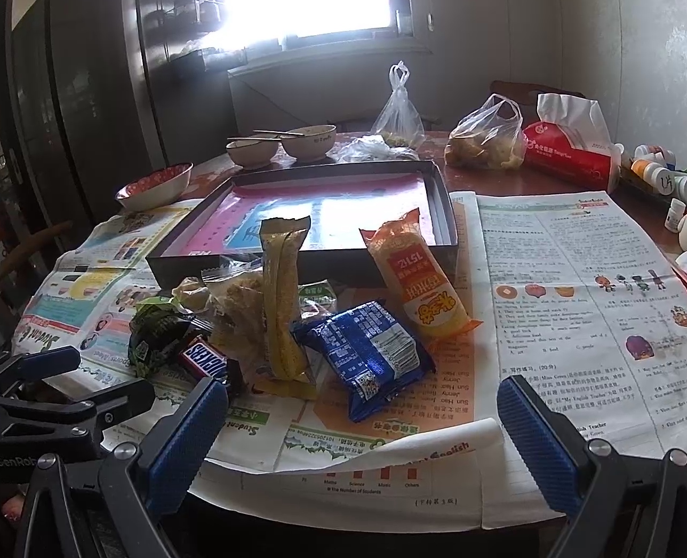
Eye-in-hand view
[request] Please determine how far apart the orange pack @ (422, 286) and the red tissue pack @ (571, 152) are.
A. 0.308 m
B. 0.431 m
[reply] B. 0.431 m
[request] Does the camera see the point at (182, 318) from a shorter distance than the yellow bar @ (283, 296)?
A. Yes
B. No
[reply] B. No
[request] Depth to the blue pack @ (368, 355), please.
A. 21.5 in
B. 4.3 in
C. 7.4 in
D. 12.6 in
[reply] C. 7.4 in
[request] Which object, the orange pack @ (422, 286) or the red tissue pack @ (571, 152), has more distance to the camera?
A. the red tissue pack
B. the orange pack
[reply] A. the red tissue pack
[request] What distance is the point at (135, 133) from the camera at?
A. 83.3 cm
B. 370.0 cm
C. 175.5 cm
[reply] A. 83.3 cm
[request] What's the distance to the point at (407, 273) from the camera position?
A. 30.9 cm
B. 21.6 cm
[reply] B. 21.6 cm
